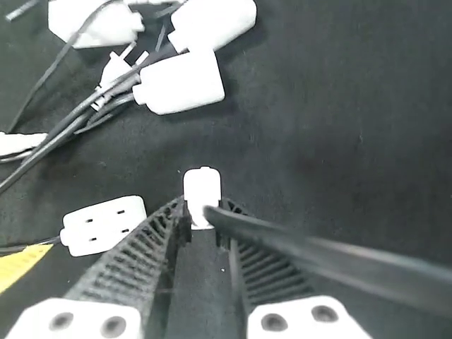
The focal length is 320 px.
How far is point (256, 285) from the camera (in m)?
0.086
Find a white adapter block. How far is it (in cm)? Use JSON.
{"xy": [93, 229], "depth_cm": 19.8}
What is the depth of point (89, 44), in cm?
21.8
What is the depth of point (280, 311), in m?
0.076
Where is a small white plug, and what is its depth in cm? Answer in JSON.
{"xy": [116, 25], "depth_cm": 20.6}
